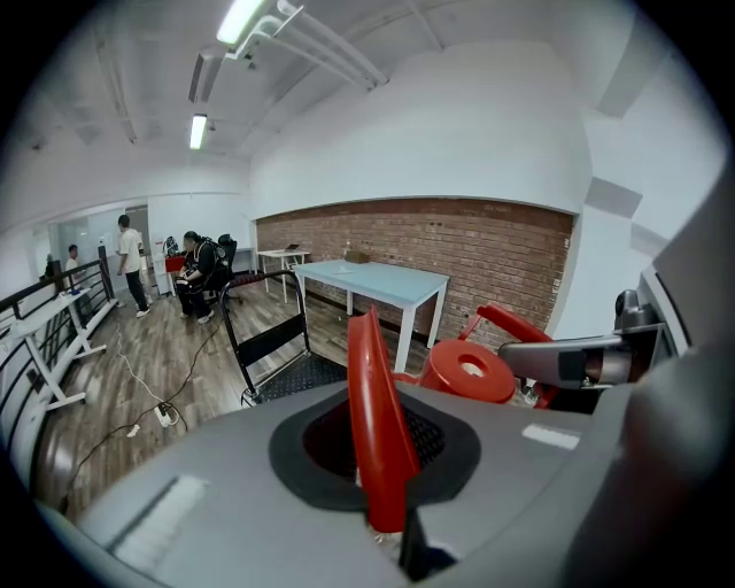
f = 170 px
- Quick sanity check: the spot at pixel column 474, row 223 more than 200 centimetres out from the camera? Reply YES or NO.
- NO
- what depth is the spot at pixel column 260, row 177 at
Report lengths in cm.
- Somewhere near 312.9 centimetres.
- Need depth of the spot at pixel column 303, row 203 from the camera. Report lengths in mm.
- Close to 2291 millimetres.
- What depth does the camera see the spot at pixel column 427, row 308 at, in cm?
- The depth is 165.5 centimetres.
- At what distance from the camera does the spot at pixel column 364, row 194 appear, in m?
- Its depth is about 1.640 metres.
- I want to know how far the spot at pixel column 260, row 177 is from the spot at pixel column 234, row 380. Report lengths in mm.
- They're about 4150 millimetres apart.
